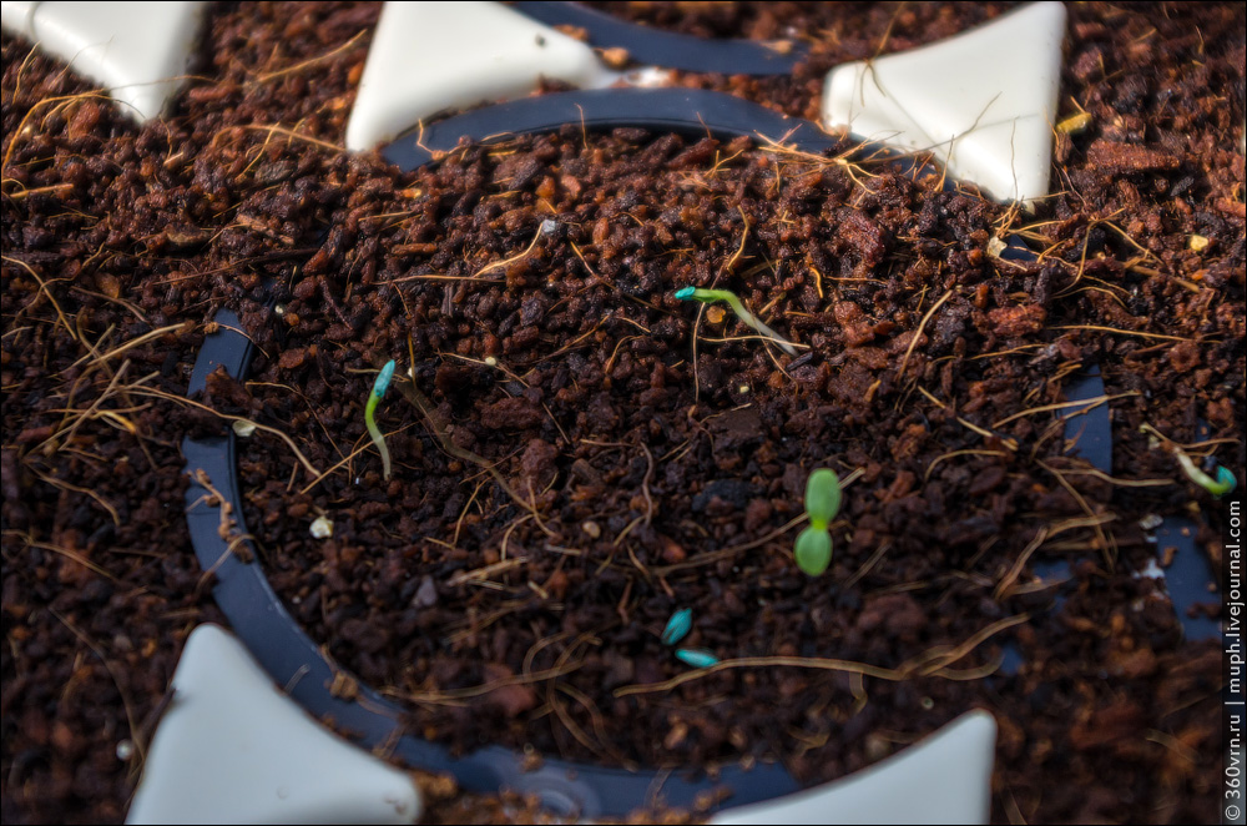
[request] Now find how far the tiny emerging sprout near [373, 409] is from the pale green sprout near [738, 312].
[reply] 0.038 m.
